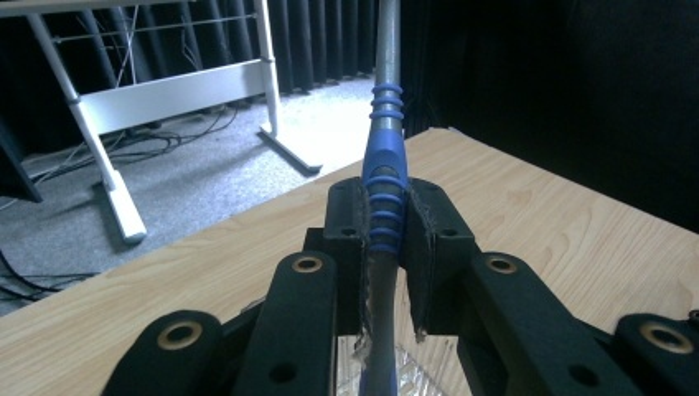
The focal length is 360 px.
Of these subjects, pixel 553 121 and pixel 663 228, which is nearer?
pixel 663 228

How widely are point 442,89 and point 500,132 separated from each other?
0.307 meters

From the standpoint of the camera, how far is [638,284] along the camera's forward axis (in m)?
0.322

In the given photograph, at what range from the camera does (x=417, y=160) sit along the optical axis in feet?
1.622

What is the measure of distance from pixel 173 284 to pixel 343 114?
188.4 centimetres

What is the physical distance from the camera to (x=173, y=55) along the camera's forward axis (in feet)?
5.773

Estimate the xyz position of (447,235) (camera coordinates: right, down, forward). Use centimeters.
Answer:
(2.1, 0.8, 7.9)

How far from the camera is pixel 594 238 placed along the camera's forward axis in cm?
37.1

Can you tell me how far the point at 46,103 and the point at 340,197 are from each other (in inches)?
81.25

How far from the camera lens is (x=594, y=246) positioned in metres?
0.362

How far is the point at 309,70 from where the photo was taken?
2359 mm

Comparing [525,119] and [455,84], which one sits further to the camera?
[455,84]

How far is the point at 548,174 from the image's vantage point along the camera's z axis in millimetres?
472

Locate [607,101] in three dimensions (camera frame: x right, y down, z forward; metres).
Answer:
(0.747, -0.281, 1.029)

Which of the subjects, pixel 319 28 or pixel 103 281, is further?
pixel 319 28

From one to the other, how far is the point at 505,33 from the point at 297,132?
109.7cm

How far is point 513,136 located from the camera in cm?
130.2

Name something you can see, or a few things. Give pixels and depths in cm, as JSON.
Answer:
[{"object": "ribbed blue-grey pen", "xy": [388, 165], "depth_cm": 10.6}]
